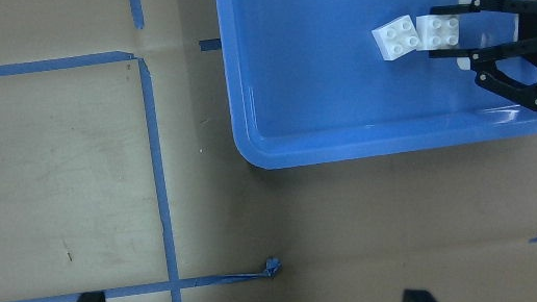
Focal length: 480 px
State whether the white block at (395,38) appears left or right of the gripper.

Right.

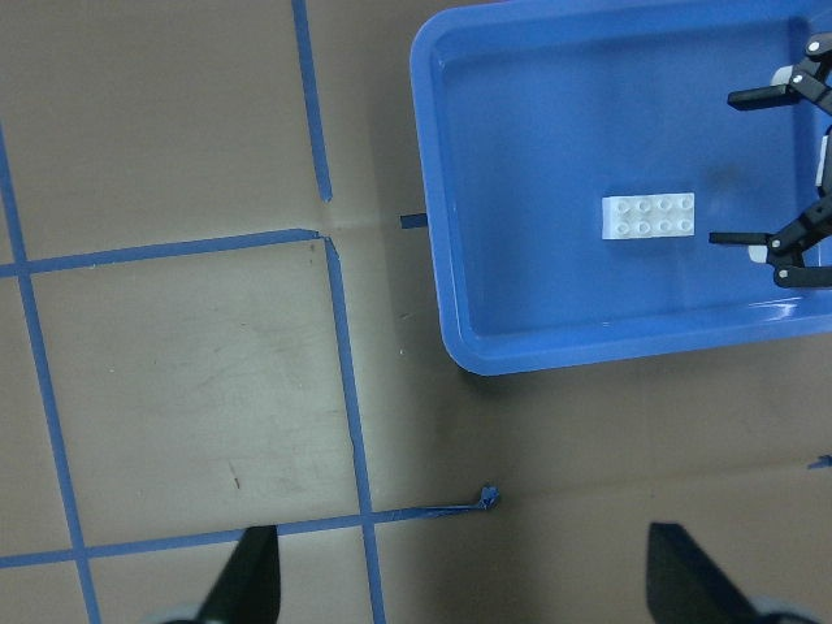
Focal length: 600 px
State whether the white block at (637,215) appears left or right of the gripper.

Right.

